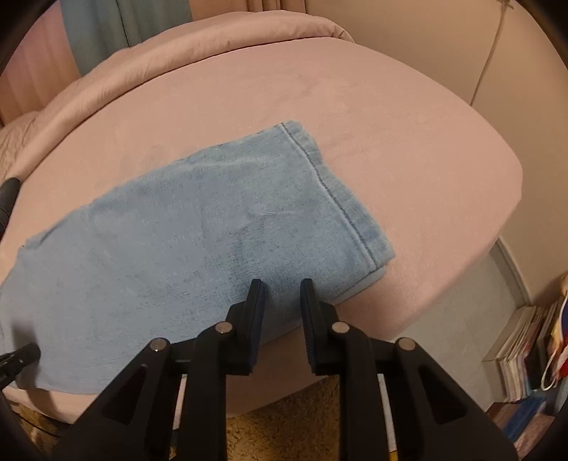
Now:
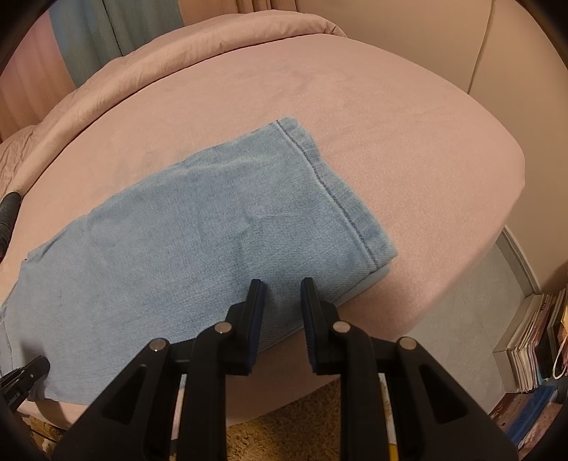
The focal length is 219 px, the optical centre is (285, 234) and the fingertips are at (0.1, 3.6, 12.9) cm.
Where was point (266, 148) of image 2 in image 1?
[270, 149]
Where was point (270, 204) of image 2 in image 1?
[272, 203]
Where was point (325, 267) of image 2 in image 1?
[325, 265]
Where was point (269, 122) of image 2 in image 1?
[274, 124]
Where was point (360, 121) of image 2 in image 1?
[363, 127]
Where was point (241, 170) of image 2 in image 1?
[245, 169]
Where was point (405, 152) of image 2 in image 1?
[405, 159]
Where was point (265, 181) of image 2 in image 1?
[268, 181]
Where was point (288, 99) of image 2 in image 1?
[292, 102]
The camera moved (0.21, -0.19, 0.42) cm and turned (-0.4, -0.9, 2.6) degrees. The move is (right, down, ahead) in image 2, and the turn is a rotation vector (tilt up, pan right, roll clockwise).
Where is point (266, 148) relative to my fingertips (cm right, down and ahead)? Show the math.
Same point in image 1: (270, 149)
Lens distortion: small
Without the rotation = (270, 149) rotated by (0.4, 0.9, -2.6) degrees = (270, 148)
Parallax in x = 270 - 266 = 4 px, too small to triangulate
Estimated depth ≈ 16.9 cm
Right of the camera ≈ -1.5 cm
Down from the camera ≈ -7.0 cm
Offset = (right, down, depth) - fingertips = (-1.5, -7.0, 16.9) - (0.1, 3.6, 12.9) = (-1.6, -10.6, 4.0) cm
Would the fingertips close on that exact spot? no
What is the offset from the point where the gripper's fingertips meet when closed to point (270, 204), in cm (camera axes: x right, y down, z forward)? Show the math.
Same point in image 1: (272, 203)
Lens distortion: small
Without the rotation = (272, 203) rotated by (0.4, 0.9, -2.6) degrees = (274, 202)
Parallax in x = 274 - 270 = 4 px, too small to triangulate
Estimated depth ≈ 14.2 cm
Right of the camera = (x - centre x) · depth / focal length = (270 - 285) · 14.2 / 219 = -1.0 cm
Down from the camera = (y - centre y) · depth / focal length = (204 - 234) · 14.2 / 219 = -1.9 cm
Offset = (right, down, depth) - fingertips = (-1.0, -1.9, 14.2) - (0.1, 3.6, 12.9) = (-1.1, -5.5, 1.3) cm
Would the fingertips close on that exact spot? no
